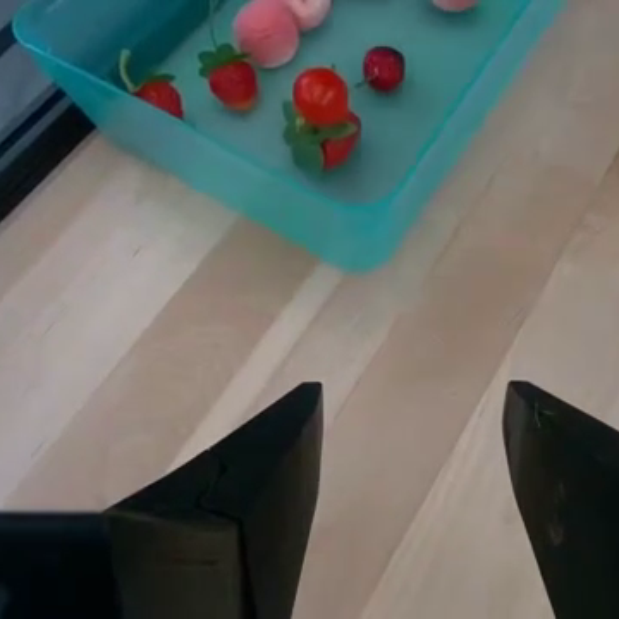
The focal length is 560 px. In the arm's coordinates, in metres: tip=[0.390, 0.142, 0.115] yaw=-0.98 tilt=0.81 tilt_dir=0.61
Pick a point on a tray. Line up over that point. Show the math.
Tray: at (327, 207)
Spot straight below the gripper: (398, 500)
Offset right in the image ≈ -0.025 m
Offset up in the image ≈ 0.092 m
Image right, in the arm's axes = (cos(yaw), sin(yaw)) = (cos(-0.98), sin(-0.98)) = (0.557, -0.830)
Image up, in the arm's axes = (-sin(yaw), cos(yaw)) = (0.830, 0.557)
Move = offset right × image right + offset up × image up = -0.025 × (0.557, -0.830) + 0.092 × (0.830, 0.557) = (0.062, 0.072) m
Goal = tip + move = (0.390, 0.142) + (0.062, 0.072) = (0.452, 0.214) m
Length of the move = √(0.062² + 0.072²) = 0.095 m
Lined up to begin with (within 0.02 m)? 0.095 ≥ 0.02, so no
